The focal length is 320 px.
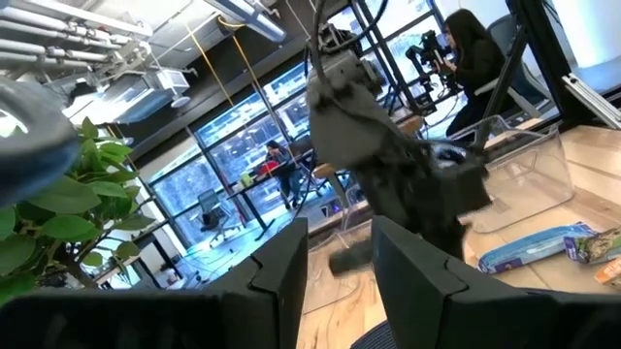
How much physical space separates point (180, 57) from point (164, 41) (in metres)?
0.466

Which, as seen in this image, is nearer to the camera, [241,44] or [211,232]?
[241,44]

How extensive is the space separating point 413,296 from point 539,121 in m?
0.811

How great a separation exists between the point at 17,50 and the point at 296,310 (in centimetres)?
385.3

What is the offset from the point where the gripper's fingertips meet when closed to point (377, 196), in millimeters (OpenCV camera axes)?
(50, -2, 182)

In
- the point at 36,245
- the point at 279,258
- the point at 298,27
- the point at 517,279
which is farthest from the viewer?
the point at 298,27

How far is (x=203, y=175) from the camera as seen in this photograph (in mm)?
4887

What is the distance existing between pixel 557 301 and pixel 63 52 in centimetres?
409.0

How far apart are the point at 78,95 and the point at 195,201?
2.181 m

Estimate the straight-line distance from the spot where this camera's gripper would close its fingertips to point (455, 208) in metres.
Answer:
0.191

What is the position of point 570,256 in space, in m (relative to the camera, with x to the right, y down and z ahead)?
(0.289, 0.088, 0.349)

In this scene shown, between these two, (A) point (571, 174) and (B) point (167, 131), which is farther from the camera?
(B) point (167, 131)

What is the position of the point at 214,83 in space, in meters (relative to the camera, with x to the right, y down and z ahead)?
(-1.429, -1.374, 4.579)

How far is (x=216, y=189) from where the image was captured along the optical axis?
4895mm

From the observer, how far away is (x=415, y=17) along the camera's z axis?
3.941 metres

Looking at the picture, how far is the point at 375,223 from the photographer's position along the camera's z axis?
0.331ft

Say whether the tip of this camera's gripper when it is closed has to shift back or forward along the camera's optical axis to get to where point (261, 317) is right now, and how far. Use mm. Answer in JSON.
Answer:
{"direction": "back", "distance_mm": 59}

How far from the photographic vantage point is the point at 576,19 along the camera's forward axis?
3.156 metres

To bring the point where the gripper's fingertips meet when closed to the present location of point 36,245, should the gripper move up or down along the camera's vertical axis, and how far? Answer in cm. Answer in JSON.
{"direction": "down", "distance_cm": 3.4}

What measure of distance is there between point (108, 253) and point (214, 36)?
15.099ft

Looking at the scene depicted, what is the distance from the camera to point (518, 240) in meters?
0.397

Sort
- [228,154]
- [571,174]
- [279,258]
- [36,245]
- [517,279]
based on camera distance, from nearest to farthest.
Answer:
[279,258]
[36,245]
[517,279]
[571,174]
[228,154]

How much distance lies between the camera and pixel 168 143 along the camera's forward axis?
4874mm

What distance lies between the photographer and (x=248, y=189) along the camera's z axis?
4.674 meters

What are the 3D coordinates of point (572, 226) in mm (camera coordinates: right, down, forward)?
(318, 59, 379)

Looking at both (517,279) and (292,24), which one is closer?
(517,279)

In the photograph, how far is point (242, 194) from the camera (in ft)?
15.551
